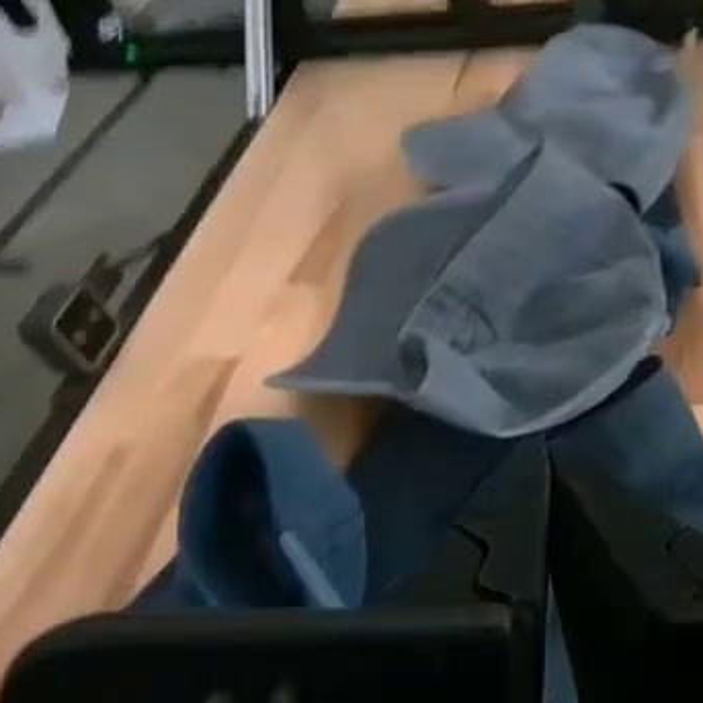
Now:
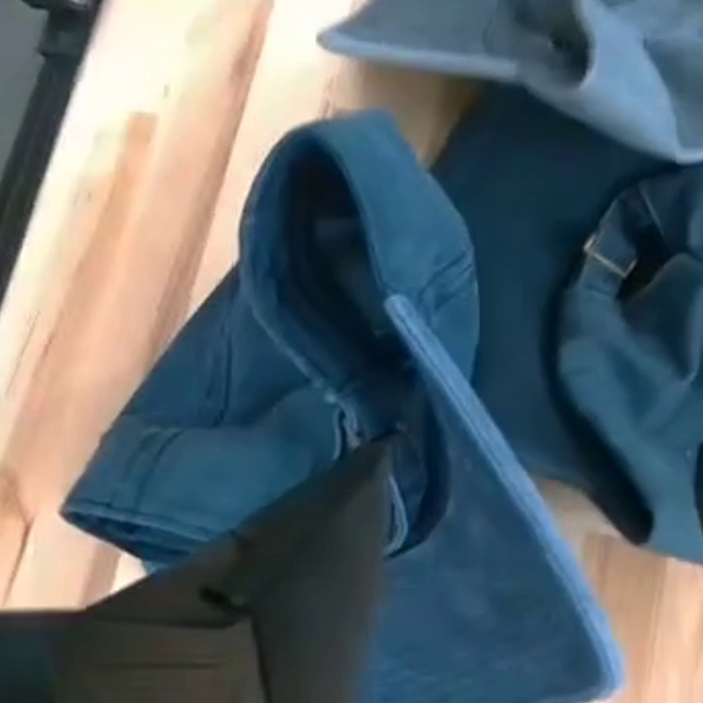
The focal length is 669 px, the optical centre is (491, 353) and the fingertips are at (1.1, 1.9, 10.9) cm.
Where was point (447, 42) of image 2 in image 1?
[353, 375]
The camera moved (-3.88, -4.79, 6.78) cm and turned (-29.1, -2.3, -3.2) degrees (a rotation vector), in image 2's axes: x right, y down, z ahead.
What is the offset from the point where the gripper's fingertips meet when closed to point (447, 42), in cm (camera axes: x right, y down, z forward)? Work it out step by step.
In image 1: (353, 375)
Lens distortion: small
With the camera's turn undone = (353, 375) rotated by (29.1, 2.3, 3.2) degrees = (375, 2)
Parallax in x = 375 − 447 = -72 px
Pixels from centre = 375 − 491 = -116 px
Depth = (focal length × move right − pixels from centre × move ahead) ÷ parallax = (669 × (-3.88) − (-116) × 6.78) ÷ (-72) = (-2595.72 − (-786.48)) ÷ (-72) = -1809.24 ÷ (-72) = 25.1 cm
Right of the camera = (x − centre x) × depth ÷ focal length = (447 − 491) × 25.1 ÷ 669 = -1.7 cm
Down from the camera = (y − centre y) × depth ÷ focal length = (42 − 353) × 25.1 ÷ 669 = -11.7 cm
Offset = (right, down, depth) − fingertips = (-1.7, -11.7, 25.1) − (1.1, 1.9, 10.9) = (-2.8, -13.6, 14.2) cm
Between the fingers? no
